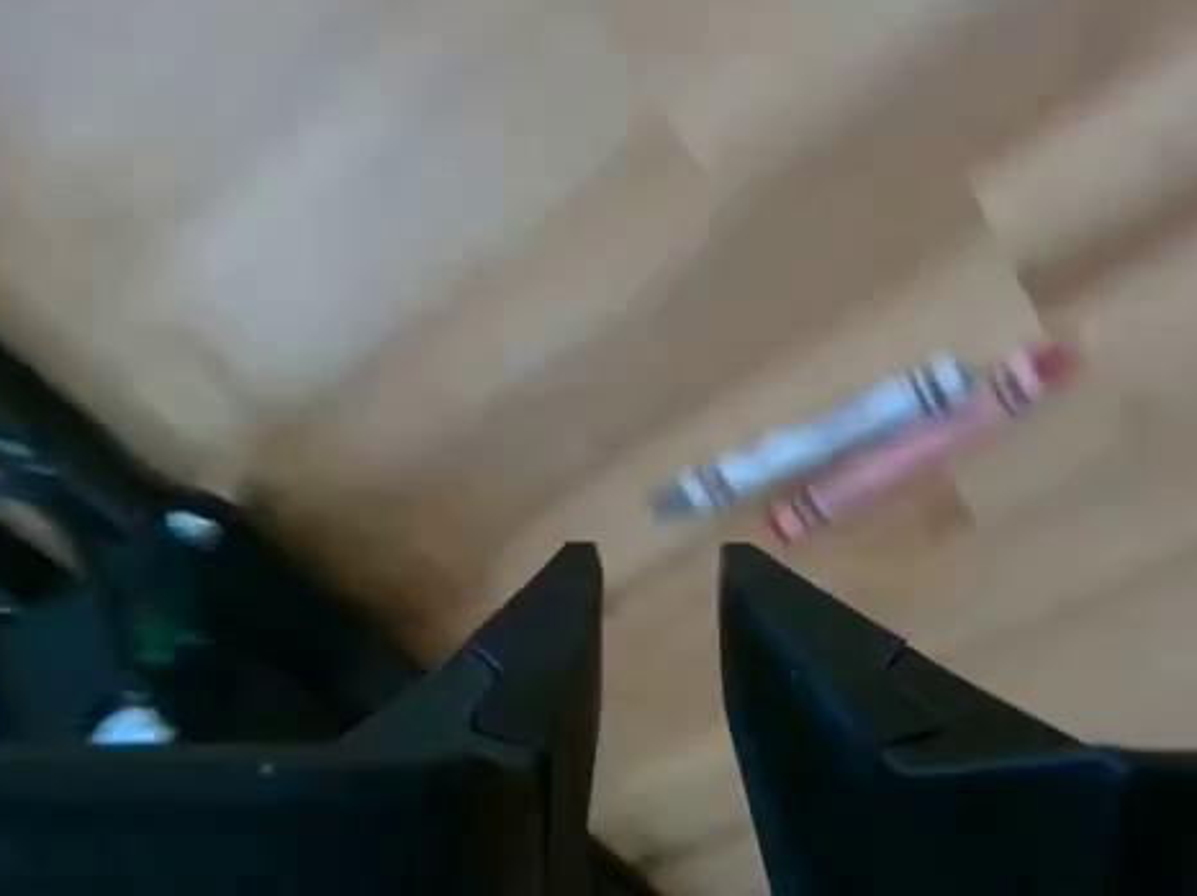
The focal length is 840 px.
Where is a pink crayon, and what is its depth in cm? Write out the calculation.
Position in the image: (1033, 370)
Edge pixels: (776, 534), (1073, 351)
Span in the image = √((1073 − 776)² + (534 − 351)²) = 349 px
Actual span ≈ 9.2 cm
Distance = focal length × actual span ÷ span in the image = 840 × 9.2 ÷ 349 = 22.1 cm
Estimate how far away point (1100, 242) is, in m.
0.197
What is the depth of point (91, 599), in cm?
23.3
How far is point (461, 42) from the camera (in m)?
0.181
